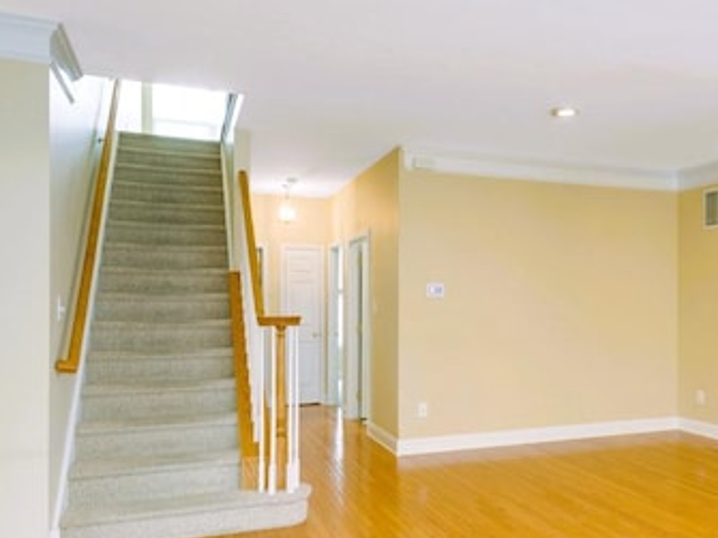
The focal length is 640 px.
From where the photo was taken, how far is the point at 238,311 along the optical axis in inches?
178

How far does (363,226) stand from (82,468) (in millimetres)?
3536

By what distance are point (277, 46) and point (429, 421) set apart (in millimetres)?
3290

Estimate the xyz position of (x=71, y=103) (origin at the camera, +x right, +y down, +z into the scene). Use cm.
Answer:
(-164, -96, 414)

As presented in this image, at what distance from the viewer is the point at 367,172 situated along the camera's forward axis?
648 centimetres

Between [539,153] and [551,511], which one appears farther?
[539,153]

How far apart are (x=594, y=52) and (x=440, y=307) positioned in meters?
2.71

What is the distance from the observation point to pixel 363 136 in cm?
527

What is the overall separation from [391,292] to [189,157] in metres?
2.46

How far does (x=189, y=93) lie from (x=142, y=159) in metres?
2.48

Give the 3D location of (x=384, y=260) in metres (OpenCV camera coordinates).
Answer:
(0.26, -0.07, 5.87)

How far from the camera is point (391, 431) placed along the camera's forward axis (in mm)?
5596

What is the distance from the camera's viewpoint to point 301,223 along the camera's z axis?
27.0 feet

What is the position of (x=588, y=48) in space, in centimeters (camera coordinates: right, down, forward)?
(122, -116, 329)

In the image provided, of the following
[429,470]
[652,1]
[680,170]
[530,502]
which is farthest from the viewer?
[680,170]

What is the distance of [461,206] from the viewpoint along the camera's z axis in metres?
5.64

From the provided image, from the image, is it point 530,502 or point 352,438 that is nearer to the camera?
point 530,502

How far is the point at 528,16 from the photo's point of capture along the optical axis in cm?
296

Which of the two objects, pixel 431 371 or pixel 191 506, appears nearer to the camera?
pixel 191 506

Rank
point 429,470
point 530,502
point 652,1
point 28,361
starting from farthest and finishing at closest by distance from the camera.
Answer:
point 429,470 → point 530,502 → point 28,361 → point 652,1

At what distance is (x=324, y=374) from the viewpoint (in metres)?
8.23

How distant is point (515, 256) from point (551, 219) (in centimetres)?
53

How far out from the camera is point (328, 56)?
3616 millimetres
